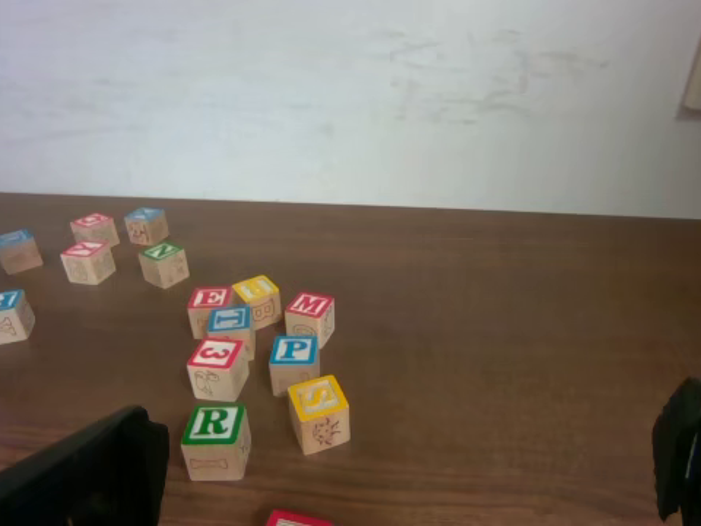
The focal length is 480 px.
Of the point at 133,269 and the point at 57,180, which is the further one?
the point at 57,180

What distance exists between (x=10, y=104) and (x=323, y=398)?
58.6 cm

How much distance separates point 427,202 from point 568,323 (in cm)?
27.0

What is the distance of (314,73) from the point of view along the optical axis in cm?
55.7

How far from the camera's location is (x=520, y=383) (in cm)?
34.0

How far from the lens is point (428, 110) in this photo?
562mm

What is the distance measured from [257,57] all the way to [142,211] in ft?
0.71

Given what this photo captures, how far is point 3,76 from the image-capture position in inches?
23.48

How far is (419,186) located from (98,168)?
0.42 metres

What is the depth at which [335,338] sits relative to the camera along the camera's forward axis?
39.1 cm

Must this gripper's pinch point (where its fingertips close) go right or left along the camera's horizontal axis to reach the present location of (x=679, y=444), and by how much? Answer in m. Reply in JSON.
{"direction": "right", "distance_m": 0.052}

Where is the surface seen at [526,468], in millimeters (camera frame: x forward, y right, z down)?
(279, 107, 124)

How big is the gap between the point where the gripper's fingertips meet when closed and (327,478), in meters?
0.21

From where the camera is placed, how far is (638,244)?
52.9 cm

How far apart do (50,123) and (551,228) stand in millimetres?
641

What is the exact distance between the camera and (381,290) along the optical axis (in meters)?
0.45

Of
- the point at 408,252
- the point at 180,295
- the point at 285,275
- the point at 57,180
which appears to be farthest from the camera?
the point at 57,180

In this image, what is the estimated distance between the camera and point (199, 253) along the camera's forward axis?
1.706 ft

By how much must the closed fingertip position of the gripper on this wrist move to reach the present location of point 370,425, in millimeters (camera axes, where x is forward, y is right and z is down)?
(216, 6, 72)

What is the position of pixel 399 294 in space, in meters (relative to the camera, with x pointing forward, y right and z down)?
(0.446, 0.047, 0.030)

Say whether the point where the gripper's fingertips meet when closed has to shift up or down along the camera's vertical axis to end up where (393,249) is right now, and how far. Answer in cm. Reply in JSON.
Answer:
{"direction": "up", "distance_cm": 5.0}

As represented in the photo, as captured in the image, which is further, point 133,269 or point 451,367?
point 133,269

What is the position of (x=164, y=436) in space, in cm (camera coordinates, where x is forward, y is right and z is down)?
(9.7, -3.7, 3.5)

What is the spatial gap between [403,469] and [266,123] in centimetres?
44.9

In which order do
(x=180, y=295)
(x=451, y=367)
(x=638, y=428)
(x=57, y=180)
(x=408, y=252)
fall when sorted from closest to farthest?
(x=638, y=428)
(x=451, y=367)
(x=180, y=295)
(x=408, y=252)
(x=57, y=180)

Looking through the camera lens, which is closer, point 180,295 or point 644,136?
point 180,295

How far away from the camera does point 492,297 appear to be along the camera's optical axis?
0.44 metres
